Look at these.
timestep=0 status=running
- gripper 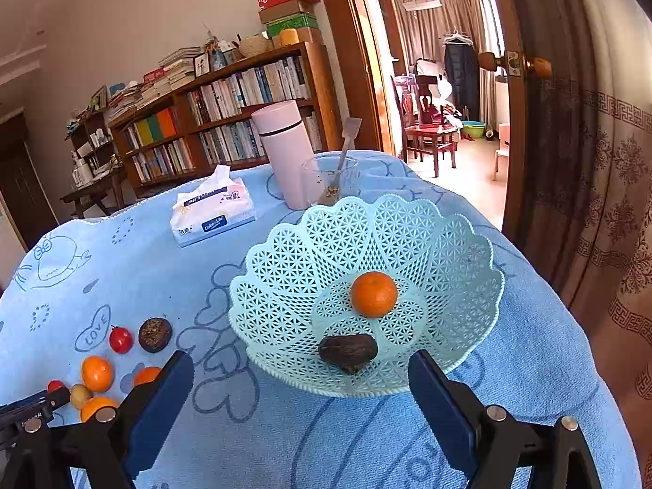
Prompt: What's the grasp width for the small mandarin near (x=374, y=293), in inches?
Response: Just about 1.5in.

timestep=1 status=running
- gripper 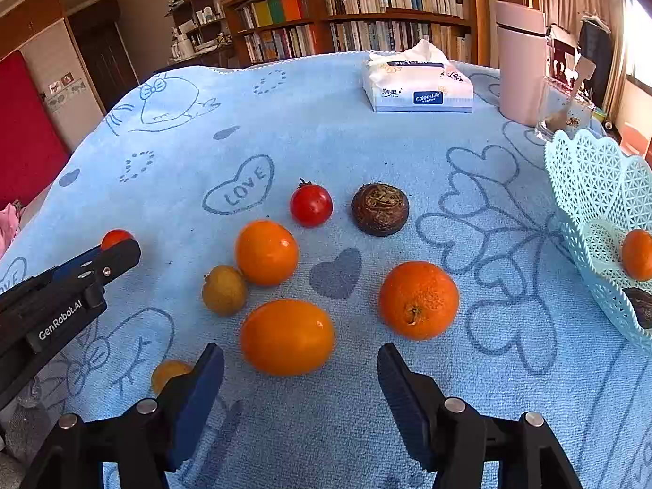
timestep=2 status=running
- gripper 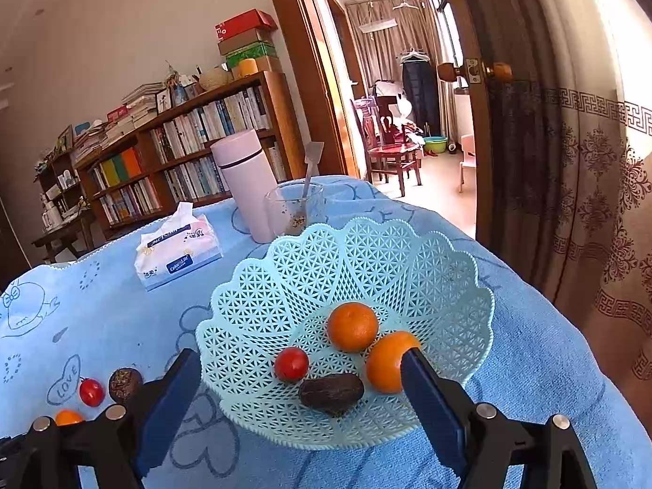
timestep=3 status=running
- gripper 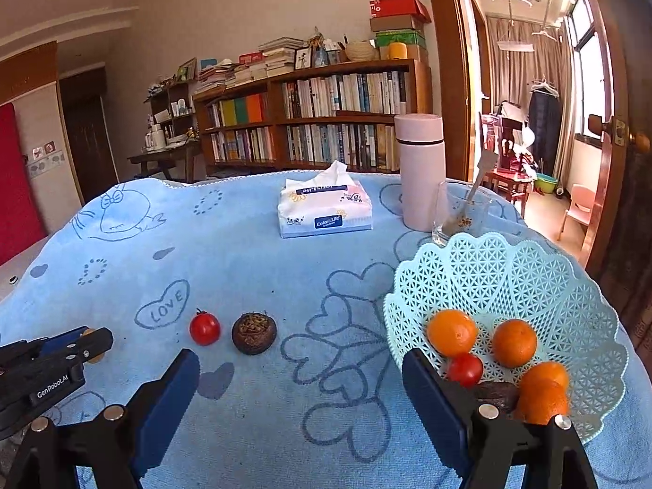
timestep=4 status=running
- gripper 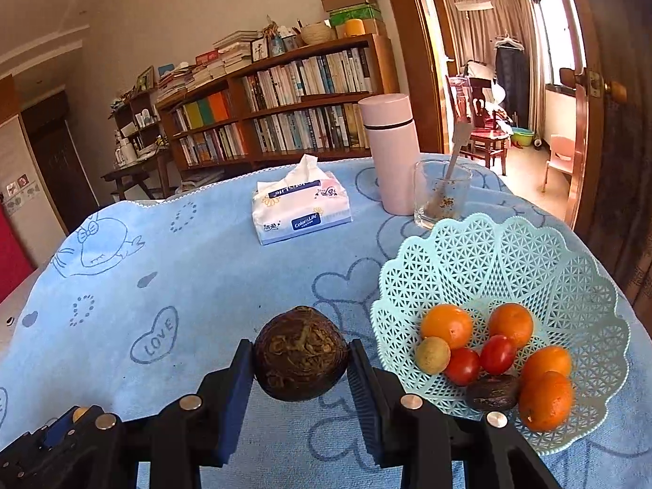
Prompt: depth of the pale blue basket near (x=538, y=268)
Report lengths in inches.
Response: It's roughly 8.0in from the lens.

